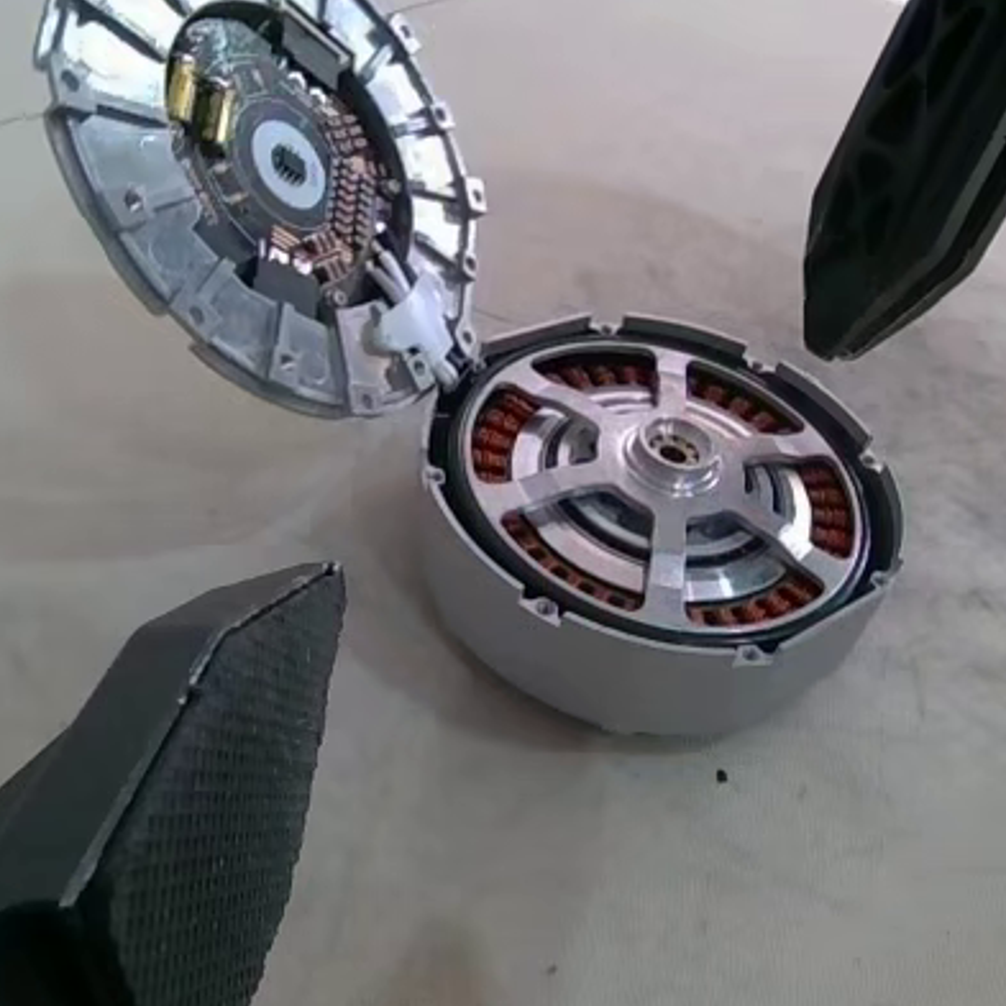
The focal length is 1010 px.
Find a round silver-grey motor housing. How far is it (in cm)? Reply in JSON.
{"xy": [664, 518], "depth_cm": 19.9}
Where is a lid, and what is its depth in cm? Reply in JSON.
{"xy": [254, 144], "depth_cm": 17.0}
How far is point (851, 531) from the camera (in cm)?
21.0
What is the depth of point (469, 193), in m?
0.211
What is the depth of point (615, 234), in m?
0.350
